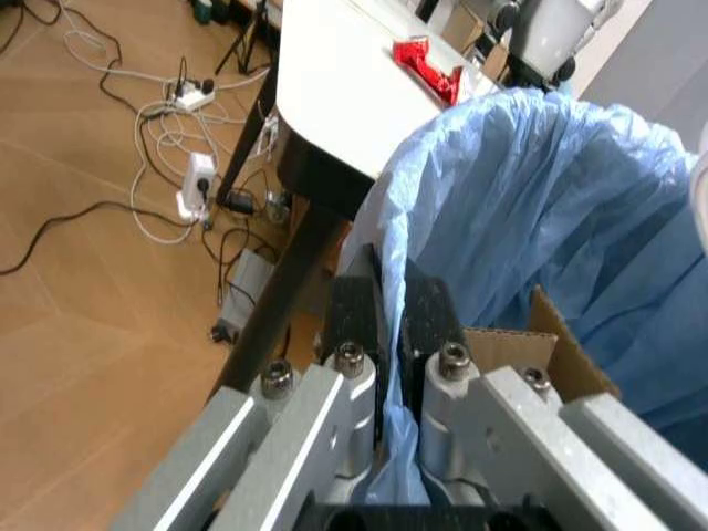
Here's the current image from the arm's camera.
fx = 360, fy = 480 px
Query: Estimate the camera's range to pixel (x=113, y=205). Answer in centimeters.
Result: 104.4 centimeters.
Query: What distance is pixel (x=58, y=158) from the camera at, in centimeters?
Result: 102.7 centimeters.
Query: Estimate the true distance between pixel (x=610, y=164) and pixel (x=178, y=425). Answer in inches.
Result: 35.5 inches.
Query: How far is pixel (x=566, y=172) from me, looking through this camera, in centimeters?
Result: 19.3 centimeters.
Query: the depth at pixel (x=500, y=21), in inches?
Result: 44.8 inches.
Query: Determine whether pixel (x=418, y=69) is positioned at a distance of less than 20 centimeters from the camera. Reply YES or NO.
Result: NO.
